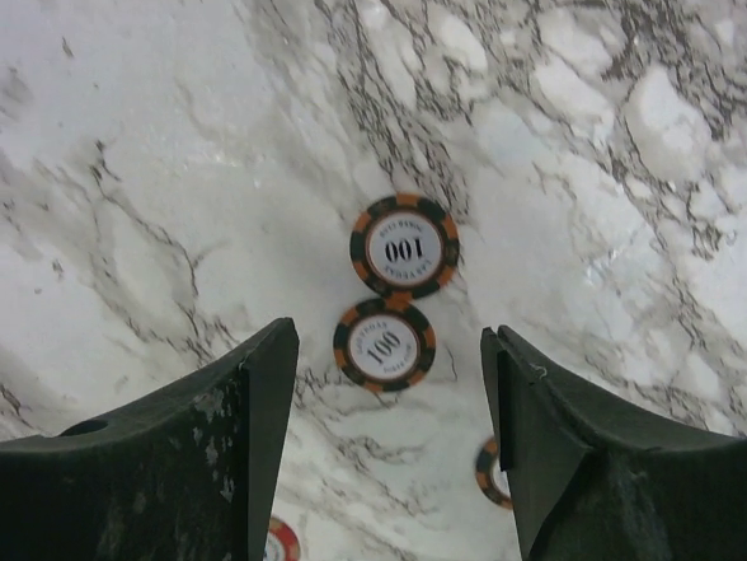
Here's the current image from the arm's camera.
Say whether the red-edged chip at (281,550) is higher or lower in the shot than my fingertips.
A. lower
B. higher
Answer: A
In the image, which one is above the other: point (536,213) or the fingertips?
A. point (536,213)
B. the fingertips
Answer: A
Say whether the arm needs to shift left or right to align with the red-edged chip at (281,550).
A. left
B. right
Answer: A
